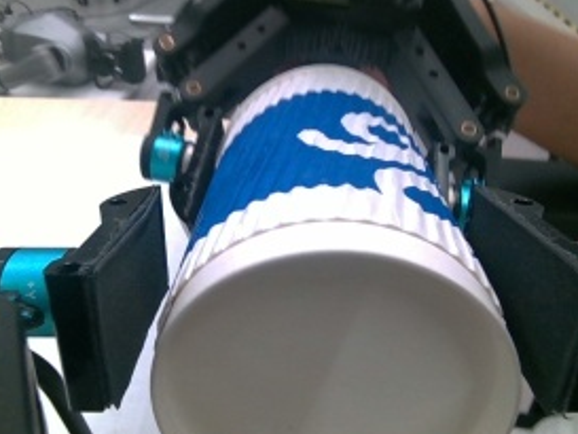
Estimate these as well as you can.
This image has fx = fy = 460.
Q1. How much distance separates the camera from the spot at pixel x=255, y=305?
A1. ~6.7 cm

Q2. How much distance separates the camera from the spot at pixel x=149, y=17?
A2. ~257.3 cm

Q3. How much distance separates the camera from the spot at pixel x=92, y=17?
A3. ~253.4 cm

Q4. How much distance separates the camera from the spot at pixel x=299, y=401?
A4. ~7.4 cm

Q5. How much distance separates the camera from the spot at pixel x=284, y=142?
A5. ~9.1 cm

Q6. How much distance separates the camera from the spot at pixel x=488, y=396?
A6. ~7.3 cm

